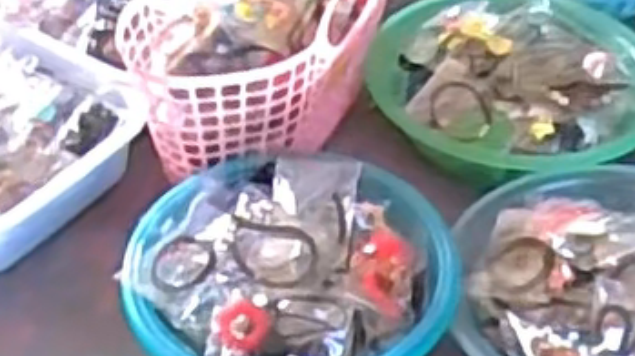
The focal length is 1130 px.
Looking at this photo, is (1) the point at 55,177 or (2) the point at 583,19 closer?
(1) the point at 55,177

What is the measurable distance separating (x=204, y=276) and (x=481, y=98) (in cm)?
28.9

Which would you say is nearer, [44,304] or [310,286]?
[310,286]

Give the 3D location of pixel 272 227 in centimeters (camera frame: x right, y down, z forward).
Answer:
(-3.1, 3.4, 76.8)

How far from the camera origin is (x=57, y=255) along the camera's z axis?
882mm

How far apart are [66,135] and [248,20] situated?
0.557 ft

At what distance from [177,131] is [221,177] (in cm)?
4.7

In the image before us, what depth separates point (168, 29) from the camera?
870 mm

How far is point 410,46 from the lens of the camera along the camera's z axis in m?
0.978

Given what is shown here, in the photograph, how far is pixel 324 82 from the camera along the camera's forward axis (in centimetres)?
87.1

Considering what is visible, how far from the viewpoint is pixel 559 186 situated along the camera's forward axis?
2.761 feet

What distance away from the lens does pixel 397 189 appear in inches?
32.70

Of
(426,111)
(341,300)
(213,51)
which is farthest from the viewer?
(426,111)

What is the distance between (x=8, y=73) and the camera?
3.028ft

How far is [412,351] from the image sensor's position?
2.378 ft

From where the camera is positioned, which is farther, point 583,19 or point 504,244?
point 583,19

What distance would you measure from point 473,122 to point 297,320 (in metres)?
0.261

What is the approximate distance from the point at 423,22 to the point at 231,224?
12.58 inches

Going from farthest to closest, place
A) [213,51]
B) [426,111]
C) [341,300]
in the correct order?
[426,111]
[213,51]
[341,300]

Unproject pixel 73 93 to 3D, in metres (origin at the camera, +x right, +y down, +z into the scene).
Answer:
(-0.200, -0.069, 0.918)

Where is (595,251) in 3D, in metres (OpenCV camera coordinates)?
(0.189, 0.050, 0.783)

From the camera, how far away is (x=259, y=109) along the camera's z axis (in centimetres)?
81.5

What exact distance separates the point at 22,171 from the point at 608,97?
472mm
